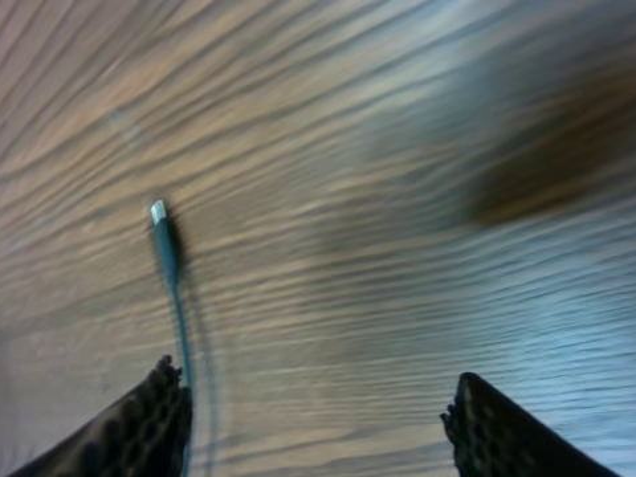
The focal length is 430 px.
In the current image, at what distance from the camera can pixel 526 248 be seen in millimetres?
118

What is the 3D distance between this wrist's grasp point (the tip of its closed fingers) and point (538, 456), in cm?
4.6

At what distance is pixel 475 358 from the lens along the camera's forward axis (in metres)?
0.14

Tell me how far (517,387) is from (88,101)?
18.3cm

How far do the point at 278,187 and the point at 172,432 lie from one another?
0.271 feet

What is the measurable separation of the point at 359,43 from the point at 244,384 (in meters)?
0.15

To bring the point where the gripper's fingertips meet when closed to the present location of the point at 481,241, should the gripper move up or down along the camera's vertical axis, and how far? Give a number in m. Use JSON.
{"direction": "up", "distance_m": 0.034}

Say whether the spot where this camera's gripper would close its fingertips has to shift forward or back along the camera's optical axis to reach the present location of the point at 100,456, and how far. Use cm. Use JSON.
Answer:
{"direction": "back", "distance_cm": 3.4}

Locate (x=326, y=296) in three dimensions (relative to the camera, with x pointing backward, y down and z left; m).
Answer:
(-0.154, 0.020, -0.003)

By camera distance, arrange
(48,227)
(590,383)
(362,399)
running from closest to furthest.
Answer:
(590,383)
(362,399)
(48,227)

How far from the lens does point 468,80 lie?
0.351ft

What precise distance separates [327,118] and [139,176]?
0.275ft

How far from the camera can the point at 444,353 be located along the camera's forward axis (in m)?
0.14

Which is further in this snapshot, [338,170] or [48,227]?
[48,227]

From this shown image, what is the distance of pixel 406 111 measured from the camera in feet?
0.38

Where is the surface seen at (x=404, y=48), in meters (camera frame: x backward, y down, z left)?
(-0.110, -0.049, -0.023)

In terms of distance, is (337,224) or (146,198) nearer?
(337,224)

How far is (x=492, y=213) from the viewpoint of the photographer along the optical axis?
118 millimetres

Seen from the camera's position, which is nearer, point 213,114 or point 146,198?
point 213,114

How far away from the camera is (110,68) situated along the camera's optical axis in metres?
0.15

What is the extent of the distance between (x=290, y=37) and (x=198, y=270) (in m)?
0.10

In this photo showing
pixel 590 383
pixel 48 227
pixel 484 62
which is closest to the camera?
pixel 484 62

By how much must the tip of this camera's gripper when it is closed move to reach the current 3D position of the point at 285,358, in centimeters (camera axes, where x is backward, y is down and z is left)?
(-8.1, 1.4, 1.5)

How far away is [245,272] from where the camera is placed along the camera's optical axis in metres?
0.17

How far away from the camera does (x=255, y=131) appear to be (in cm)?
13.9

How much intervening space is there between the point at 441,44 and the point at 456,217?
47mm

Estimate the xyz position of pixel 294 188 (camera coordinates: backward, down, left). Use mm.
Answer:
(-141, -16, 7)
